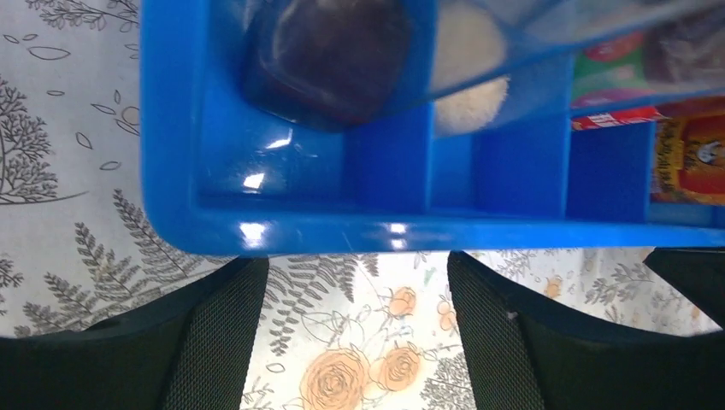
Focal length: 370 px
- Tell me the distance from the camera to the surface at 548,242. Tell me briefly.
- Depth: 14 cm.
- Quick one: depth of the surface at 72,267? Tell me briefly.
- Somewhere near 14 cm.
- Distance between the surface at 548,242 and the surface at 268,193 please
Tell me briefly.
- Somewhere around 12 cm.
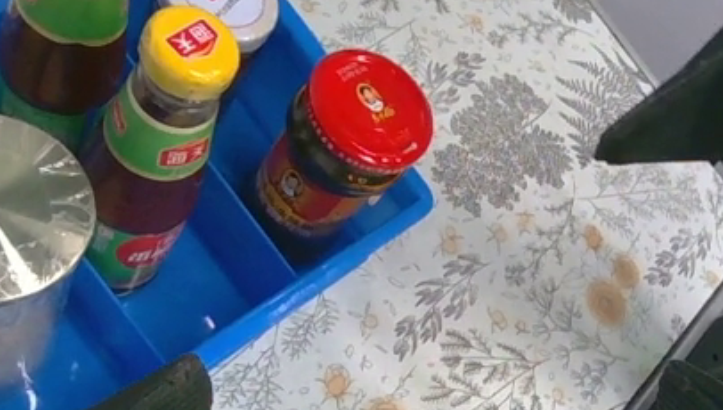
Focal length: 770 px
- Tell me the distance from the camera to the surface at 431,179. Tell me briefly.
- Depth: 56 cm.
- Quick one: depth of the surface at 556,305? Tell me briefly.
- Somewhere near 56 cm.
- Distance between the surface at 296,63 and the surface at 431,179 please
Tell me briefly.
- Somewhere around 15 cm.
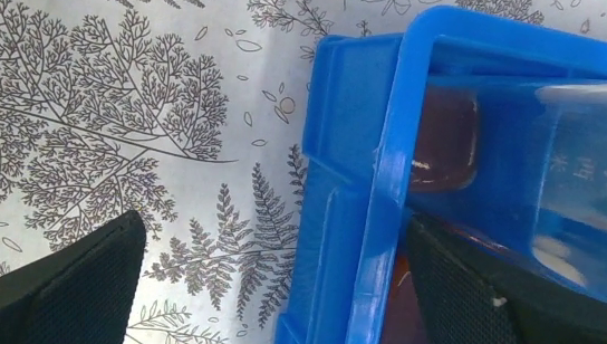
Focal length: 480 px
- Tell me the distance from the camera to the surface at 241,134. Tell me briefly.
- Depth: 22 cm.
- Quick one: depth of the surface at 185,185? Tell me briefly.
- Somewhere near 21 cm.
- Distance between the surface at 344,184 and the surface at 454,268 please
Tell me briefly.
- Somewhere around 7 cm.
